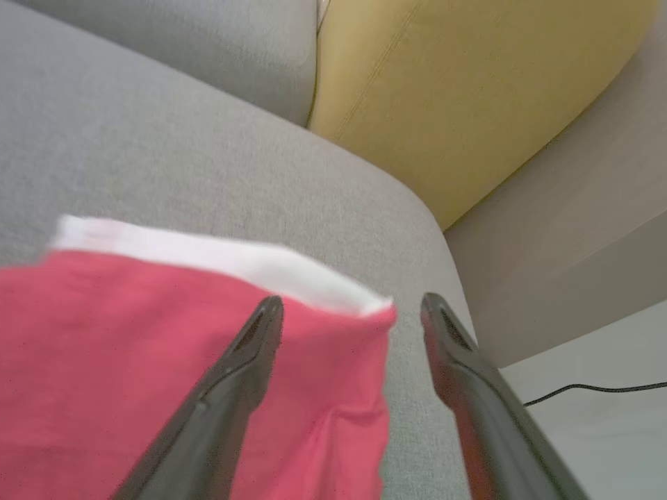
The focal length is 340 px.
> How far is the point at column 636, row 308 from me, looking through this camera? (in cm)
54.8 cm
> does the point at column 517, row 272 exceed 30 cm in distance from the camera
yes
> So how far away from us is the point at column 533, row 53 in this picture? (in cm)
40.2 cm
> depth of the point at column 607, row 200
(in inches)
16.4 in
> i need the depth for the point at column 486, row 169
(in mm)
533 mm
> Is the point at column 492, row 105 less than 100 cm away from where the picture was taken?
yes
